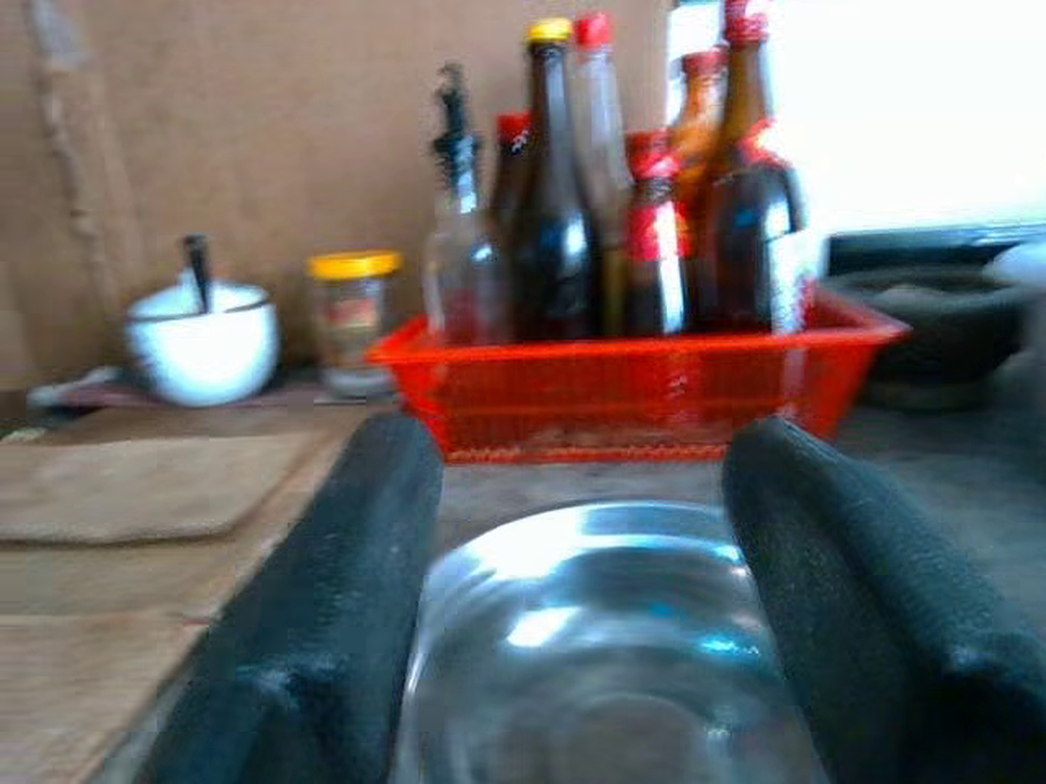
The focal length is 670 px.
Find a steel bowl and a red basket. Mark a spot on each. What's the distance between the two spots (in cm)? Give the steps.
Steel bowl: at (594, 645), depth ≈ 24.4 cm
Red basket: at (659, 399), depth ≈ 39.9 cm
Offset across the image ≈ 10.4 cm
Depth offset = 39.9 - 24.4 = 15.5 cm
Straight-line distance = sqrt(offset across the image^2 + depth offset^2) = sqrt(10.4^2 + 15.5^2) = 18.7 cm
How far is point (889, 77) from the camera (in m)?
0.545
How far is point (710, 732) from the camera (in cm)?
20.7
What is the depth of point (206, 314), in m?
0.541
